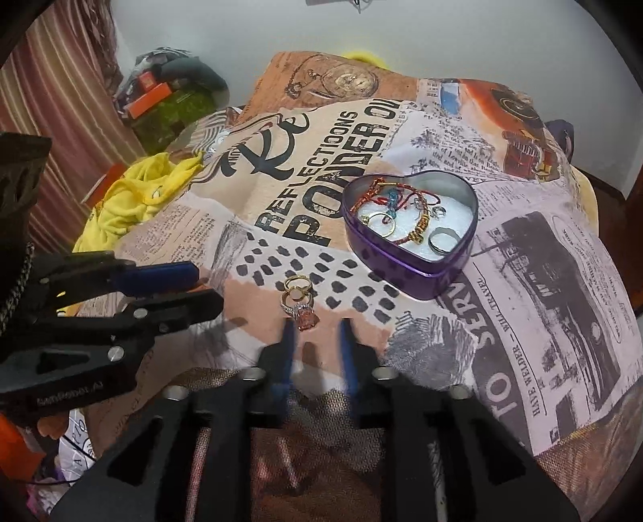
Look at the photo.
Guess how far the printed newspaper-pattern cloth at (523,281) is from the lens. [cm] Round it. Somewhere near 13 cm.
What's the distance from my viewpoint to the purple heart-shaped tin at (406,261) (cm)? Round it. 13 cm or so.
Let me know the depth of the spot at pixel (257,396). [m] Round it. It's about 0.07 m away.
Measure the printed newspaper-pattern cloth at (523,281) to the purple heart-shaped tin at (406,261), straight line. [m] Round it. About 0.09 m.
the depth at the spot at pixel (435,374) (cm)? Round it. It's roughly 11 cm from the lens.
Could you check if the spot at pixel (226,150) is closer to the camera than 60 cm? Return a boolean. True
